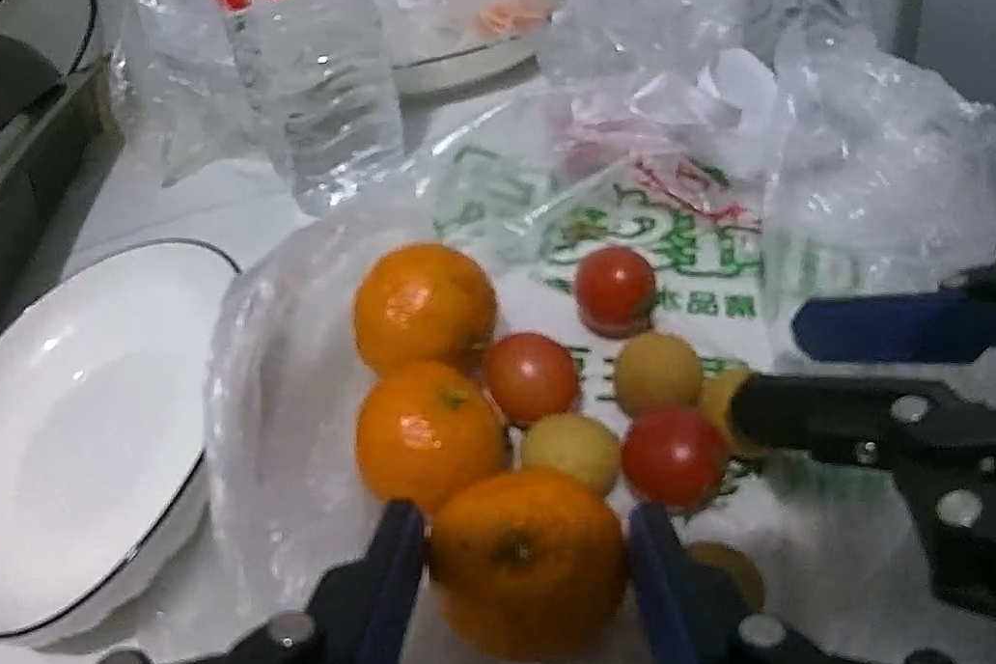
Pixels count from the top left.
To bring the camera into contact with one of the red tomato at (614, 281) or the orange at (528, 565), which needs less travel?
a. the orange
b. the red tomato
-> a. the orange
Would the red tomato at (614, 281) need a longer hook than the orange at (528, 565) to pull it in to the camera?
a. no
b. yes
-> b. yes
